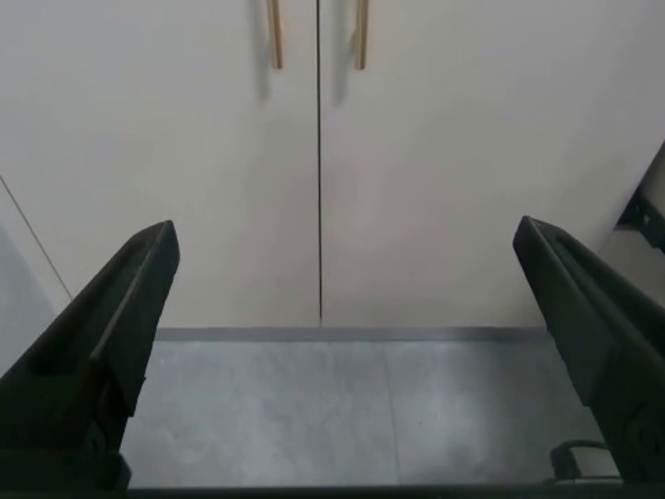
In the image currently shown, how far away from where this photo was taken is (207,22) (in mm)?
439

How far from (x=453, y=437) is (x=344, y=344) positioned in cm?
25.3

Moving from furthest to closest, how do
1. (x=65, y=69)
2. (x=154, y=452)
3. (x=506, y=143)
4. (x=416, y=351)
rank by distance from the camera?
1. (x=416, y=351)
2. (x=154, y=452)
3. (x=506, y=143)
4. (x=65, y=69)

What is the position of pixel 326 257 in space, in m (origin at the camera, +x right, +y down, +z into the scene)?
(-0.011, 0.011, 0.667)

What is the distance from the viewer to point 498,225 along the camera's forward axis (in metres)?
0.63

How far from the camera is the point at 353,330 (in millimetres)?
846

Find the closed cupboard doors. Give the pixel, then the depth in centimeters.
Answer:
[317,153], 54.5 centimeters

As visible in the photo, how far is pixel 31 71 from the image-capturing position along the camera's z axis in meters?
0.47

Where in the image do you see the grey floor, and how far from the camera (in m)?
(331, 409), 0.789 m

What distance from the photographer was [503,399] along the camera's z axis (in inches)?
31.79

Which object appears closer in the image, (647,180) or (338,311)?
(647,180)

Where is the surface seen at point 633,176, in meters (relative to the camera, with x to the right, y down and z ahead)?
(0.376, -0.091, 0.577)

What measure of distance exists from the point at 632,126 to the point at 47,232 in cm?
76.7

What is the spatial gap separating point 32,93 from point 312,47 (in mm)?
315

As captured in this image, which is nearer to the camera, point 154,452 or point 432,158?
point 432,158

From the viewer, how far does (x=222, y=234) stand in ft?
2.08

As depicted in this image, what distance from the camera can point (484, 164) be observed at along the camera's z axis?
0.56m

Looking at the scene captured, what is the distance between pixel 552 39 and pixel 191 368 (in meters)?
0.75

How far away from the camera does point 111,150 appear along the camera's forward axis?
0.54 m
